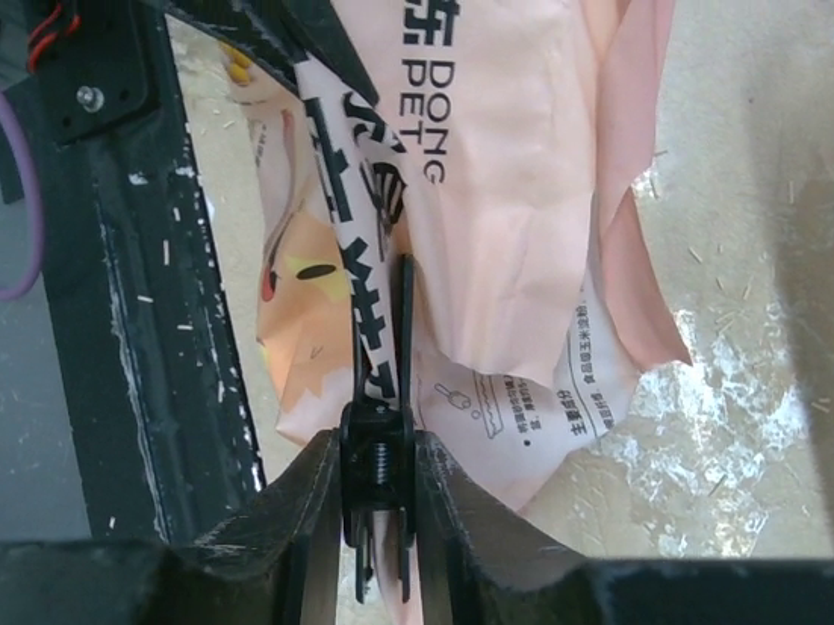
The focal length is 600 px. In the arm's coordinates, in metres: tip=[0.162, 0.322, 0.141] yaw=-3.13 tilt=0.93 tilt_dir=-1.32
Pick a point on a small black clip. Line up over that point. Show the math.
Small black clip: pixel (377, 445)
Going straight down, the gripper lands at: (378, 443)
Error right in the image ≈ 0.003 m
Error up in the image ≈ 0.000 m
Image right, in the arm's axes = (cos(yaw), sin(yaw)) = (cos(-3.13), sin(-3.13)) = (-1.000, -0.012)
Image up, in the arm's axes = (-sin(yaw), cos(yaw)) = (0.012, -1.000)
Move = error right · image right + error up · image up = 0.003 · (-1.000, -0.012) + 0.000 · (0.012, -1.000) = (-0.003, 0.000) m
Target = tip + move = (0.162, 0.322) + (-0.003, 0.000) = (0.159, 0.322) m
Length of the move = √((-0.003)² + 0.000²) = 0.003 m
Lined up before the move (within 0.02 m)? 0.003 < 0.02, so yes
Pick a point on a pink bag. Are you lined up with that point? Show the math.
Pink bag: pixel (501, 147)
Going straight down, the gripper lands at: (378, 443)
Error right in the image ≈ 0.030 m
Error up in the image ≈ 0.076 m
Image right, in the arm's axes = (cos(yaw), sin(yaw)) = (cos(-3.13), sin(-3.13)) = (-1.000, -0.012)
Image up, in the arm's axes = (-sin(yaw), cos(yaw)) = (0.012, -1.000)
Move = error right · image right + error up · image up = 0.030 · (-1.000, -0.012) + 0.076 · (0.012, -1.000) = (-0.029, -0.076) m
Target = tip + move = (0.162, 0.322) + (-0.029, -0.076) = (0.133, 0.246) m
Length of the move = √((-0.029)² + (-0.076)²) = 0.081 m
Lined up (within 0.02 m)? 0.081 ≥ 0.02, so no
